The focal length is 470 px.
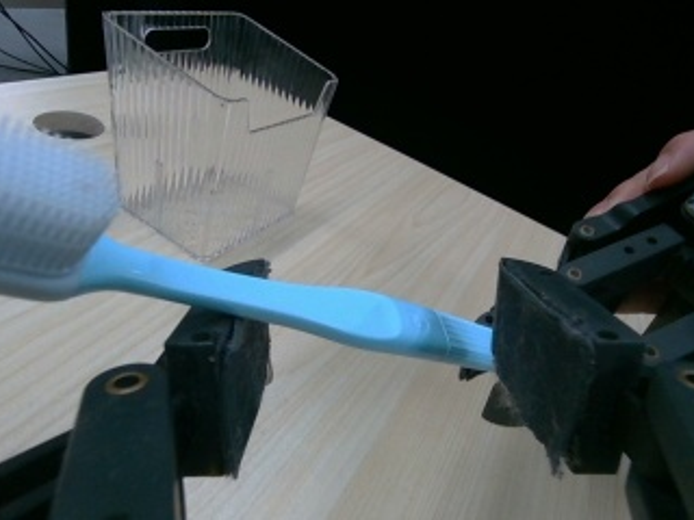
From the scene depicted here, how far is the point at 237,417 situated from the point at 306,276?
23.0 cm

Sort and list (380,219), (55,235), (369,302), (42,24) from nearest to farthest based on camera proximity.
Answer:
(55,235), (369,302), (380,219), (42,24)

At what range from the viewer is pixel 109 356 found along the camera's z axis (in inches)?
8.66

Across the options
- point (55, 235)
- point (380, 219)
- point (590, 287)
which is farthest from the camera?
point (380, 219)

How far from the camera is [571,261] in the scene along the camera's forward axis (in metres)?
0.17

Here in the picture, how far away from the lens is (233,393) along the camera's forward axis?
7.5cm

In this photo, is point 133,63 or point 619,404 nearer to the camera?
point 619,404

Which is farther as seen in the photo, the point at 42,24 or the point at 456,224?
the point at 42,24

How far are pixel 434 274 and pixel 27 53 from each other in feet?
6.93

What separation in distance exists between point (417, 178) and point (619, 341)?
419 mm

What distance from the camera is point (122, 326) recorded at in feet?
0.77

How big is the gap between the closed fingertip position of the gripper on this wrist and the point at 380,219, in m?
0.28

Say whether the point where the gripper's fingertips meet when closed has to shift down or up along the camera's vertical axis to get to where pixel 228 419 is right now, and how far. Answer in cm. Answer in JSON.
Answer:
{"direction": "down", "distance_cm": 1.8}

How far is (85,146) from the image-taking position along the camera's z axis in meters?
0.35

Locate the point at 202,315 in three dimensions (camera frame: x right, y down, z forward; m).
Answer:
(-0.023, 0.009, 0.075)

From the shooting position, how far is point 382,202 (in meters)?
0.41

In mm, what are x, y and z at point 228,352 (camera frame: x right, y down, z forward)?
(-18, 14, 71)

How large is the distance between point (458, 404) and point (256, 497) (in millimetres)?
121

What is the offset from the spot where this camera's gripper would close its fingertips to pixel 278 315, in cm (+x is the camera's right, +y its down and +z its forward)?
(-2.1, 0.2, -3.6)

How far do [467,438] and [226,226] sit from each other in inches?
7.17

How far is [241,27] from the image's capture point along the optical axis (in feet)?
1.04

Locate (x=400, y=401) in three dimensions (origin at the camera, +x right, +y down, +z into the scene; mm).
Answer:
(28, 75, 249)

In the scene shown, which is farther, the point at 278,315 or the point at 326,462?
the point at 326,462

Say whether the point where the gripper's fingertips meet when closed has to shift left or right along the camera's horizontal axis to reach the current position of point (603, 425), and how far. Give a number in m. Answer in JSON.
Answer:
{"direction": "right", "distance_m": 0.030}

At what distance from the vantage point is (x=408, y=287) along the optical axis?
0.33 meters

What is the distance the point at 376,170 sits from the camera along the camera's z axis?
0.46 m
